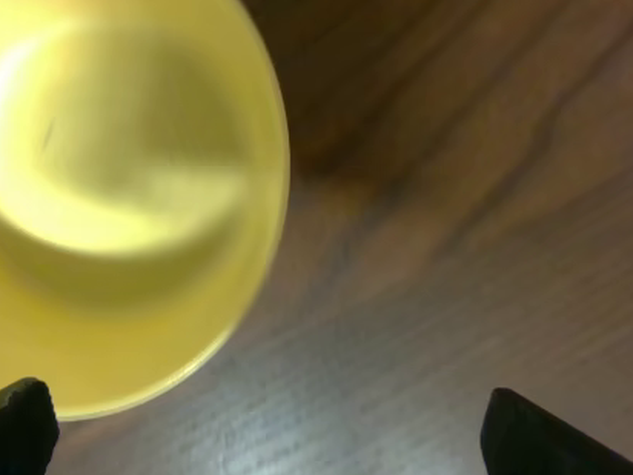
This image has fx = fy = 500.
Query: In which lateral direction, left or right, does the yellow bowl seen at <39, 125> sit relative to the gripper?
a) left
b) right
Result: a
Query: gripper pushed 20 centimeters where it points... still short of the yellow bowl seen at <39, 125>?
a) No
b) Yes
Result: a
